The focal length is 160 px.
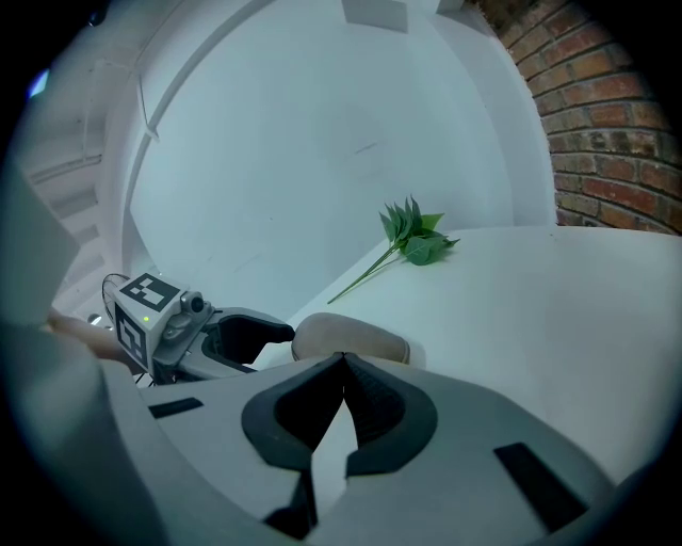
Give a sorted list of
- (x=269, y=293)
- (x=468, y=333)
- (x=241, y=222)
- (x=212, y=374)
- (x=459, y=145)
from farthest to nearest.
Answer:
(x=269, y=293) > (x=241, y=222) > (x=459, y=145) > (x=468, y=333) > (x=212, y=374)

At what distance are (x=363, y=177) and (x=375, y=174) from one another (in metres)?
0.04

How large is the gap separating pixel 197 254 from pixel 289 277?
0.71m

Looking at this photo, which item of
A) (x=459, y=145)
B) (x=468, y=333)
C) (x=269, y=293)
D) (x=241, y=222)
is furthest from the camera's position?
(x=269, y=293)

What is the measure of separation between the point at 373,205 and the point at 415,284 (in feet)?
1.30

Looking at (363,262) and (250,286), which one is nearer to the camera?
(363,262)

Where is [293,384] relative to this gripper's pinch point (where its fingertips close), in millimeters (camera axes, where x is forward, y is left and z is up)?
(-44, 16, 2)

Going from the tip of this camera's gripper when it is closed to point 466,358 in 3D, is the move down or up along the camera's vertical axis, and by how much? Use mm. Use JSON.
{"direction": "down", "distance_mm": 32}

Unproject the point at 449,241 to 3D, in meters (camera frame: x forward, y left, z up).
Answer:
(0.309, -0.229, 0.067)

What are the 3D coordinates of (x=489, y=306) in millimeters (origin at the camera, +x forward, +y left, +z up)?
(153, -178, -41)

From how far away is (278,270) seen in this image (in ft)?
2.54

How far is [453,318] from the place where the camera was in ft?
0.56

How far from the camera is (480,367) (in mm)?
110

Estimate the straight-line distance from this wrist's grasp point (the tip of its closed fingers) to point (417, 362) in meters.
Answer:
0.11

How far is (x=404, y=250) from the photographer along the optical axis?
1.099 ft

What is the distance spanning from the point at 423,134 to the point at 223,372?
730 millimetres

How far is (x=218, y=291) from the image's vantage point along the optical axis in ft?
3.15

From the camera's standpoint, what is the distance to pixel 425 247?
263mm

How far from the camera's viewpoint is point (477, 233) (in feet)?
0.96

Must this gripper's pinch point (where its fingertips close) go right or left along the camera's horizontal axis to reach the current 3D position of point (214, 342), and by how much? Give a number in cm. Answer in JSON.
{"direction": "left", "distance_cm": 14.5}

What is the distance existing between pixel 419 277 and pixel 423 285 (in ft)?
0.08

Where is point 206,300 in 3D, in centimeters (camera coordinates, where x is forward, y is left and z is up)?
(105.5, 110.2, -22.2)

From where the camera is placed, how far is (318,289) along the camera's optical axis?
2.569 ft

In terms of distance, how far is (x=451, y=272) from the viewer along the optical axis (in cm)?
24.0

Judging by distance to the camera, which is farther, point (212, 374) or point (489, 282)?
point (489, 282)

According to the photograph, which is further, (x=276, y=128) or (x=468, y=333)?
(x=276, y=128)

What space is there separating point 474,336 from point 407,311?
0.314ft
